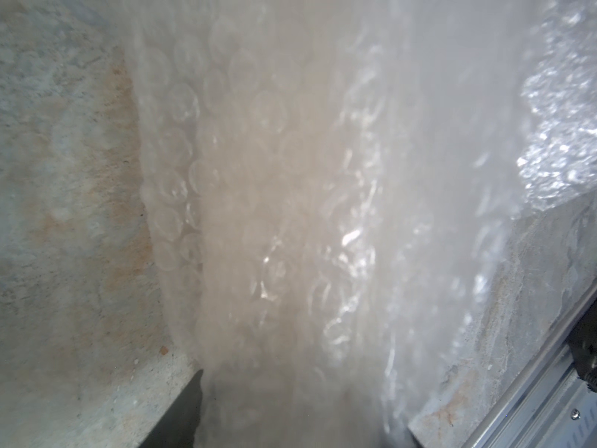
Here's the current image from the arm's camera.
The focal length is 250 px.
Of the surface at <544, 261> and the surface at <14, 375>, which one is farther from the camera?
the surface at <544, 261>

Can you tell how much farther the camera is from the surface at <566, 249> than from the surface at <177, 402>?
approximately 0.168 m

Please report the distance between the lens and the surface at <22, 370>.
approximately 0.088 m

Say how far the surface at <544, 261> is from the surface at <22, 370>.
approximately 0.337 m

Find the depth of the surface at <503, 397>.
approximately 0.213 m

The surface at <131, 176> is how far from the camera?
approximately 0.097 m

